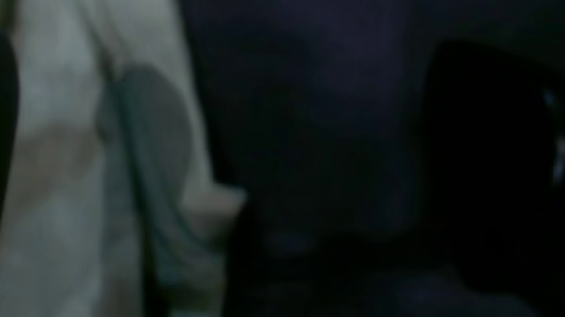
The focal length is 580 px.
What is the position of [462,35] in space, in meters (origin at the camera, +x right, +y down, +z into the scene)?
(0.042, -0.029, 0.141)

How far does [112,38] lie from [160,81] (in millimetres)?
18

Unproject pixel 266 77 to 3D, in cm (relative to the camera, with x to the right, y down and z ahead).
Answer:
(-0.5, -2.2, 15.5)

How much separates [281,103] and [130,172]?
4.4cm

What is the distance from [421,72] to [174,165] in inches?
2.54

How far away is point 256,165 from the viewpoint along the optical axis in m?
0.163

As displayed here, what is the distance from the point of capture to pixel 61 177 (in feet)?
0.473

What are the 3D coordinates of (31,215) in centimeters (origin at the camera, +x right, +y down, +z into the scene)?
(-7.1, 1.6, 15.9)

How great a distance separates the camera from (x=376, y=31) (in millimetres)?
146

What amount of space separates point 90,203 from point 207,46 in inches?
2.06

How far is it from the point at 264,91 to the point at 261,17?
0.020 m

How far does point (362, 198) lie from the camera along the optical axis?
0.157m

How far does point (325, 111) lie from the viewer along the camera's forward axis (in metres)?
0.153

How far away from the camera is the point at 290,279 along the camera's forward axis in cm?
17.0

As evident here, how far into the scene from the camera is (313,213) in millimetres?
162

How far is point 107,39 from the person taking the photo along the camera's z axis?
13.3cm

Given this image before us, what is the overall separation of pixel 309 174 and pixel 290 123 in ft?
0.048

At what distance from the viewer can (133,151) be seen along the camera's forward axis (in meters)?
0.139
